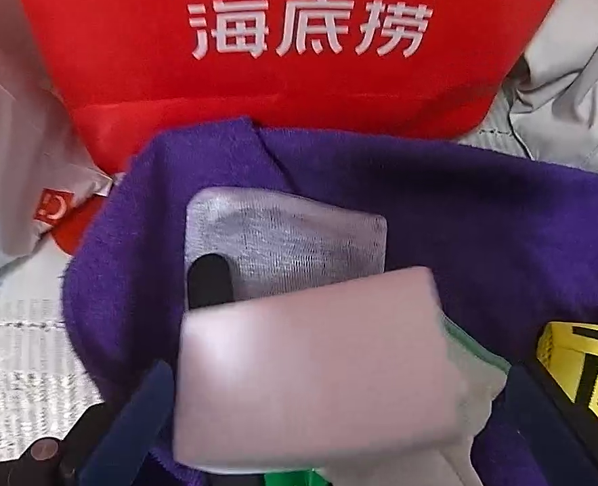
Q1. What's the camera's distance to the surface at [534, 6]? Roughly is fine.
A1. 144 millimetres

Q2. What's the camera's distance to the surface at [502, 55]? Roughly is fine.
A2. 172 millimetres

Q3. What's the camera's distance to the surface at [269, 67]? Roughly is fine.
A3. 165 millimetres

Q4. What's the camera's distance to the surface at [226, 53]? Roughly is fine.
A4. 155 millimetres

Q5. What's the camera's distance to the surface at [103, 421]? Roughly is fine.
A5. 80 millimetres

Q6. What's the camera's distance to the surface at [139, 208]? Roughly is fine.
A6. 167 millimetres

